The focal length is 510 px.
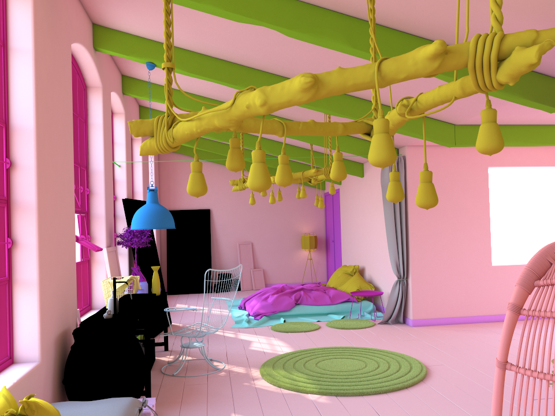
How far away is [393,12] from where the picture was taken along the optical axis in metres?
4.16

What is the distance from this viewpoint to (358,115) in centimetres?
645

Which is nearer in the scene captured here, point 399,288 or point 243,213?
point 399,288

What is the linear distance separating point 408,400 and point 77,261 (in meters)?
4.25

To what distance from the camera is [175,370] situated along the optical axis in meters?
6.08

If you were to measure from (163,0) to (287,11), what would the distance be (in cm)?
187

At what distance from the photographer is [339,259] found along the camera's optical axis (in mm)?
12840

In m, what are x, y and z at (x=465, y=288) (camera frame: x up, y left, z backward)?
(-1.32, -3.08, -8.34)

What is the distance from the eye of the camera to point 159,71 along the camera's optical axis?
7421 millimetres

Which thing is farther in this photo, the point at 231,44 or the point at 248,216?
the point at 248,216

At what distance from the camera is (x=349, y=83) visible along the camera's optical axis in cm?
188

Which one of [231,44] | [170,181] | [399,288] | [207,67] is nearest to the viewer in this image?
[231,44]

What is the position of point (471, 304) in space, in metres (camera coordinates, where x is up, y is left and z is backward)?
(-1.59, -3.19, -8.34)

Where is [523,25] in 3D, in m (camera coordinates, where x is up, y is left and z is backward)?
(1.38, -1.86, -3.87)

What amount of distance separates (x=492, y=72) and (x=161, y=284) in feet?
26.1

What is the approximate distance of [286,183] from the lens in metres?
2.76

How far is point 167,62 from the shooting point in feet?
8.59

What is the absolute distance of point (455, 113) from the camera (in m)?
6.19

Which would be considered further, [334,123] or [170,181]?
[170,181]

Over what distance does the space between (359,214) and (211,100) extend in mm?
4352

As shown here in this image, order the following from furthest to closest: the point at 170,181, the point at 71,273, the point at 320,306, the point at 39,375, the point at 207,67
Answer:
1. the point at 170,181
2. the point at 320,306
3. the point at 207,67
4. the point at 71,273
5. the point at 39,375

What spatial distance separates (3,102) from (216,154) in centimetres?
991

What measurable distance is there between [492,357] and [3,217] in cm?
553
